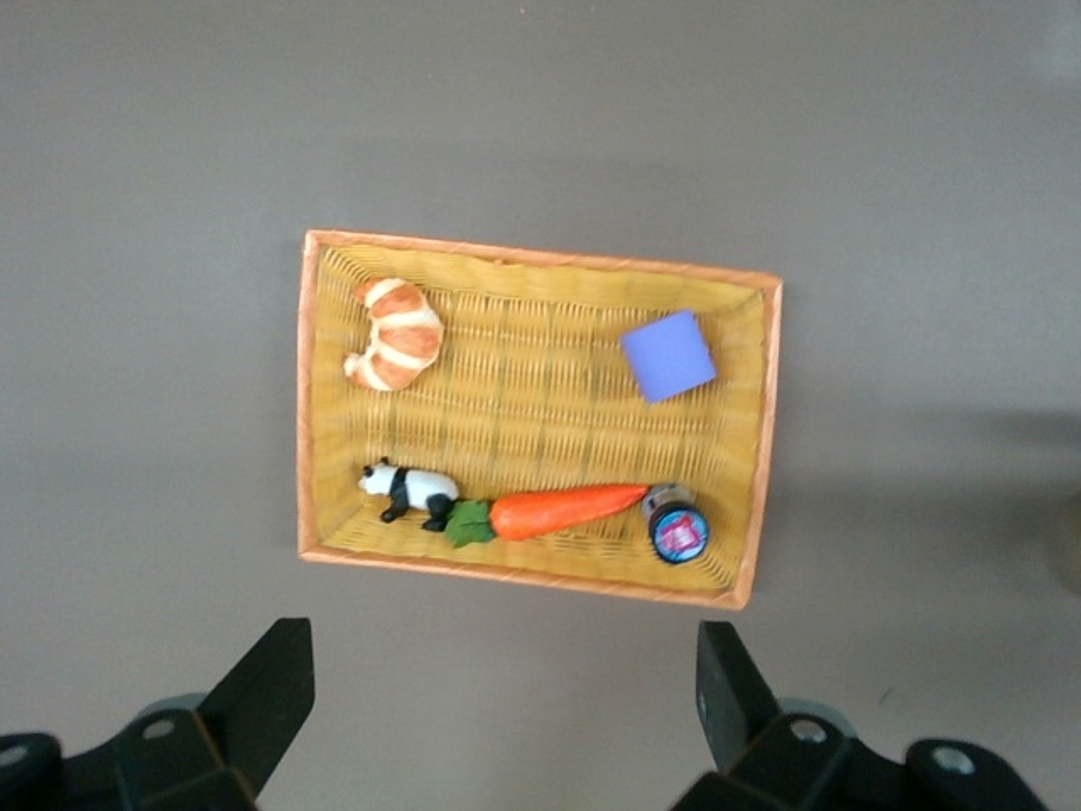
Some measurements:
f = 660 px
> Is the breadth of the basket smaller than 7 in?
No
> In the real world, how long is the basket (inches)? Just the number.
15.7
